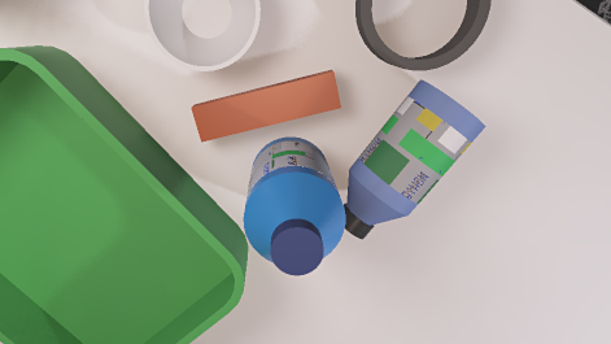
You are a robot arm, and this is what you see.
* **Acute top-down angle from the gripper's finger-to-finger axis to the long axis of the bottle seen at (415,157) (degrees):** 54
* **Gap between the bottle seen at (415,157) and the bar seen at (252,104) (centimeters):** 3
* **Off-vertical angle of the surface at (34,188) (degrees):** 90
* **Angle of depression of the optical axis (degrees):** 73
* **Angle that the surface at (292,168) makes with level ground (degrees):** 88
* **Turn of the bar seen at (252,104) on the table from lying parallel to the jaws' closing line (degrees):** 13
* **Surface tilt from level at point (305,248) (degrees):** 0
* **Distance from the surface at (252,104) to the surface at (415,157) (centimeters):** 13
